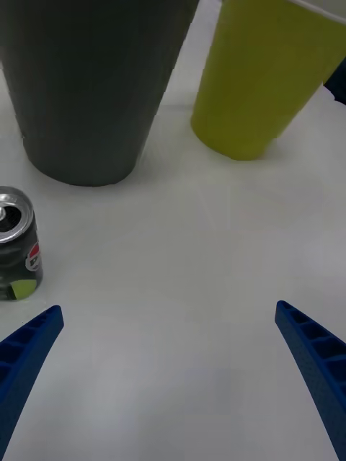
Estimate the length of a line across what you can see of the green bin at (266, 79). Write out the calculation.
Real size ~ 16.6 cm
Edges: (207, 57), (318, 87)
Size in pixels = sqrt((318 - 207)**2 + (87 - 57)**2) = 115 px
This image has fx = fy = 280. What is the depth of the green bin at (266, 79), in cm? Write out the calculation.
Depth = focal length * real size / size in pixels = 280 * 16.6 / 115 = 40.4 cm
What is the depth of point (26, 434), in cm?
21.4
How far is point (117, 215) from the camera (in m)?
0.35
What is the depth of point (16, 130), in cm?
38.5
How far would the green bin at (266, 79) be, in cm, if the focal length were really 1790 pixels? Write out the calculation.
Depth = focal length * real size / size in pixels = 1790 * 16.6 / 115 = 258.4 cm
